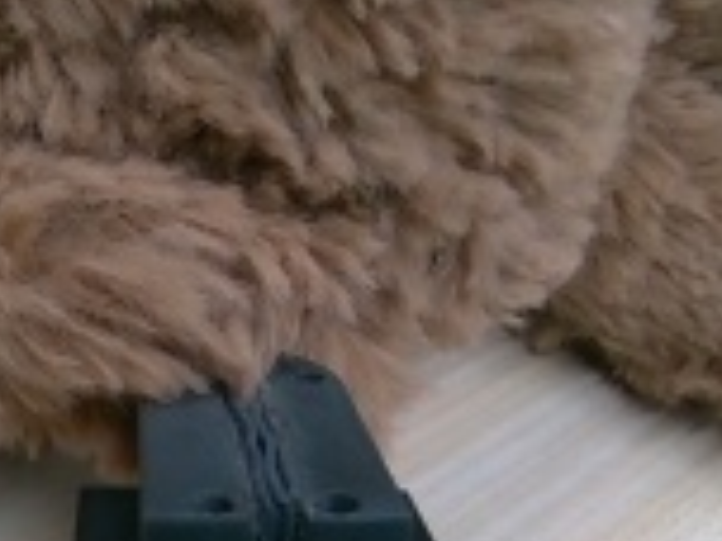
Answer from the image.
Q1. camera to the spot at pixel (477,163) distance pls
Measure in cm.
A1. 11.1 centimeters

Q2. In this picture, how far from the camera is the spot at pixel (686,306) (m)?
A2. 0.195 meters

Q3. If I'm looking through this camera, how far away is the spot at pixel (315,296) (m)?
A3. 0.104 meters

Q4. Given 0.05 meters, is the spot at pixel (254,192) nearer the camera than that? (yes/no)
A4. No

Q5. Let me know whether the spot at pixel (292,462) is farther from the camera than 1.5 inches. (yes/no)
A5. Yes

